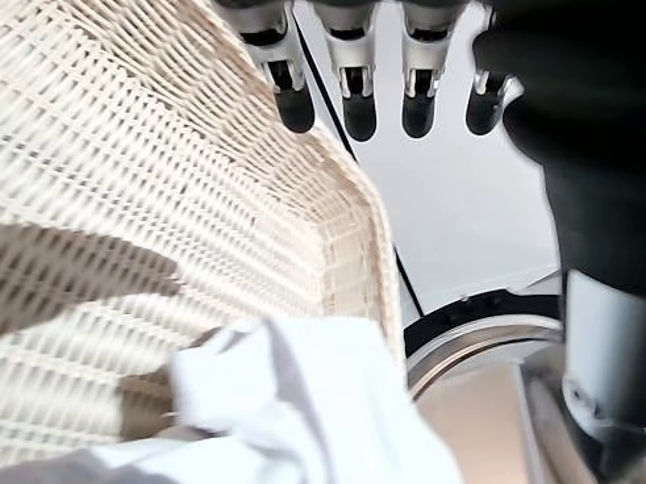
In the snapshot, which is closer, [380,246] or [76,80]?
[76,80]

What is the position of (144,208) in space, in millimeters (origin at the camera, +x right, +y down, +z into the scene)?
(-97, -18, 239)

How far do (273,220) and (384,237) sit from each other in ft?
0.307

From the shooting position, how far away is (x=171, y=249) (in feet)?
0.801

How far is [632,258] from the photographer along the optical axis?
0.195ft

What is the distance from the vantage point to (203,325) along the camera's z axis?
0.798 feet

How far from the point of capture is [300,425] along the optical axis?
0.609 ft

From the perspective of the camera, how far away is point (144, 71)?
10.09 inches

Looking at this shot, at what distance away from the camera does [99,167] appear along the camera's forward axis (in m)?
0.225

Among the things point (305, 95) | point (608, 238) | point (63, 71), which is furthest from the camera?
point (63, 71)

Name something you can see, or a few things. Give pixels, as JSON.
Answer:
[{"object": "white clothes", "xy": [319, 430]}]

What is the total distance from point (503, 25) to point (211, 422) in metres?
0.183

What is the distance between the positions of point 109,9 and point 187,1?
0.039 m

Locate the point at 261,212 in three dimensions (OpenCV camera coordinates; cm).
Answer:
(-4.6, -2.2, 31.8)

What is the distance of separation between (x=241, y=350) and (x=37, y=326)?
82 millimetres

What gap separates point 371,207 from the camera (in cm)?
35.0

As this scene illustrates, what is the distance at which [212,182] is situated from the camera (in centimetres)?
28.6

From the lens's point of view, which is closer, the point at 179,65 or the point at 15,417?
the point at 15,417
